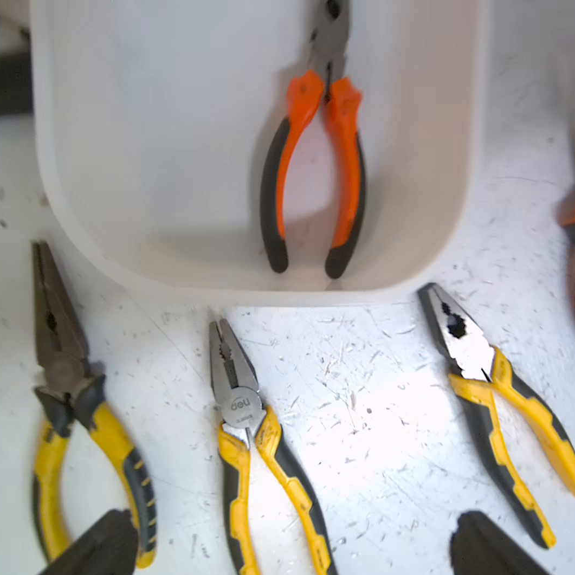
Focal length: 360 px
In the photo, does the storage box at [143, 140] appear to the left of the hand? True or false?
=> true
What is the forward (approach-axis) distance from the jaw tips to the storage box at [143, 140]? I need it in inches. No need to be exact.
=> 6 inches ahead.
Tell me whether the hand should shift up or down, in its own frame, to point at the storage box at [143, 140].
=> You'd move up.
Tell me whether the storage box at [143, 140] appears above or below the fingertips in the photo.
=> The storage box at [143, 140] appears above the fingertips in the photo.
